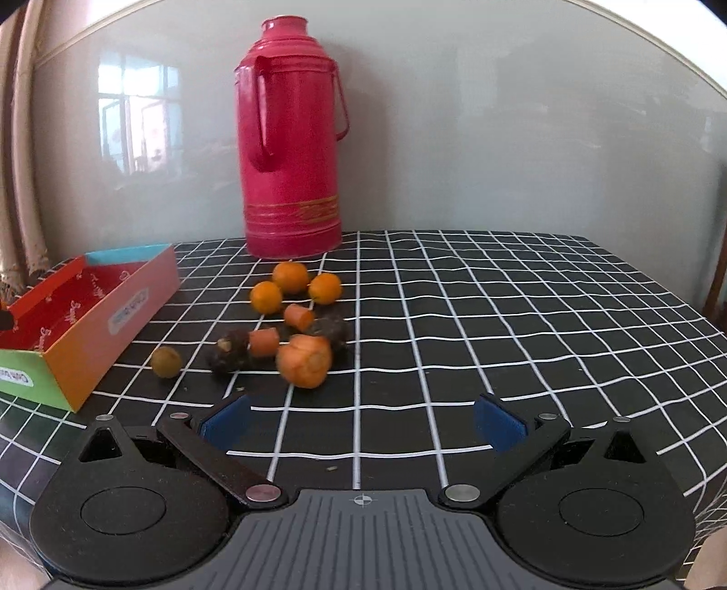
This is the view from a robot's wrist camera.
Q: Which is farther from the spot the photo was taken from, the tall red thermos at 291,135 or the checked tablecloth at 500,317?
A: the tall red thermos
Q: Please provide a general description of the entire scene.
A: A table with a dark surface marked by a grid of white lines stands before a pale, glossy wall, with a two-fingered gripper in the foreground. Several small rounded items in orange, brown and dark tones lie on the table, with a tall red flask behind them. An open, multicoloured box is at the left, near a curtain.
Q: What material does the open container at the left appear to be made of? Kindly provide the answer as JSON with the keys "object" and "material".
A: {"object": "open container", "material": "cardboard"}
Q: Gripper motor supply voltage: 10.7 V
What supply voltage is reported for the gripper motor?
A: 10.7 V
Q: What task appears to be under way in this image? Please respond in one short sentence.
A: The gripper appears to be positioned to pick up items from the table, possibly to sort them.
